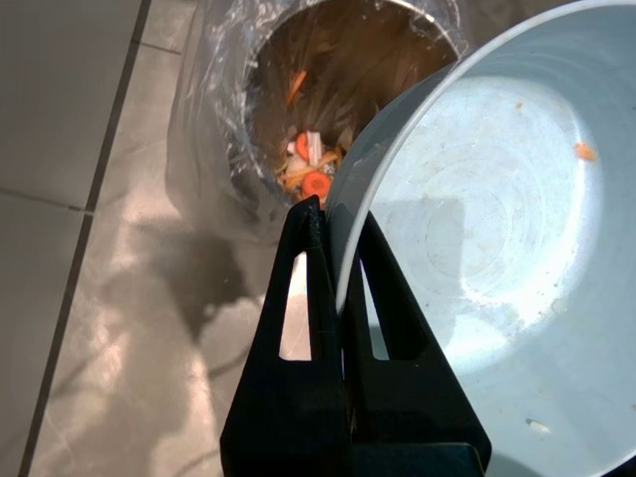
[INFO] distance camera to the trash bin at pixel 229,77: 37 cm
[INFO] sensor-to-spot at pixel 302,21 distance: 40 cm
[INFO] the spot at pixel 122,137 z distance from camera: 63 cm
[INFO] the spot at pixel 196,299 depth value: 64 cm
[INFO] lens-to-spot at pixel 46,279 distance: 49 cm
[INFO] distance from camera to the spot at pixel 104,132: 58 cm
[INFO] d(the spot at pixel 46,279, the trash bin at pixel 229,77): 30 cm
